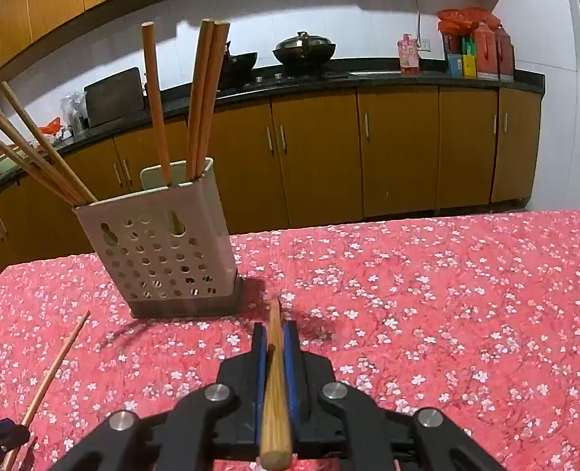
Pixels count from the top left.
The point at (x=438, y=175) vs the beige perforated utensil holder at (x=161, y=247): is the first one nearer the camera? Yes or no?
No.
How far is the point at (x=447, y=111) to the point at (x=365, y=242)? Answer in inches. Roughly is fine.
51 in.
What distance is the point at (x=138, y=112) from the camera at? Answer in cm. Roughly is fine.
153 cm.
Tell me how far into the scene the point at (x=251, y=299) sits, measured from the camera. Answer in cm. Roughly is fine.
32 cm.
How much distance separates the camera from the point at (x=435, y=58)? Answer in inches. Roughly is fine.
65 in.
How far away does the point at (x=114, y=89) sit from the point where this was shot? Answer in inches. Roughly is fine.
63 in.
